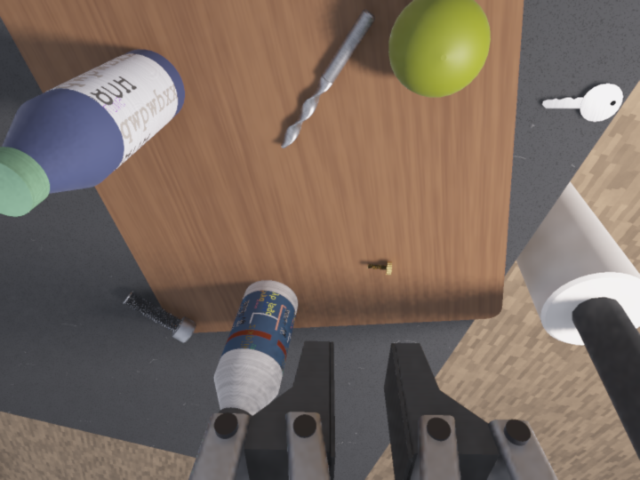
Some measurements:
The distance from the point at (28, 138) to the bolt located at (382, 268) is 28.2 centimetres.
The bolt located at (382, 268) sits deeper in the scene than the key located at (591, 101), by 10.0 centimetres.
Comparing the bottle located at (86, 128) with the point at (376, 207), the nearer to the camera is the bottle located at (86, 128).
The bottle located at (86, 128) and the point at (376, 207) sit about 22.3 centimetres from each other.
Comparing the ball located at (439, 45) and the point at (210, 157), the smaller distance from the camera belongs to the ball located at (439, 45).
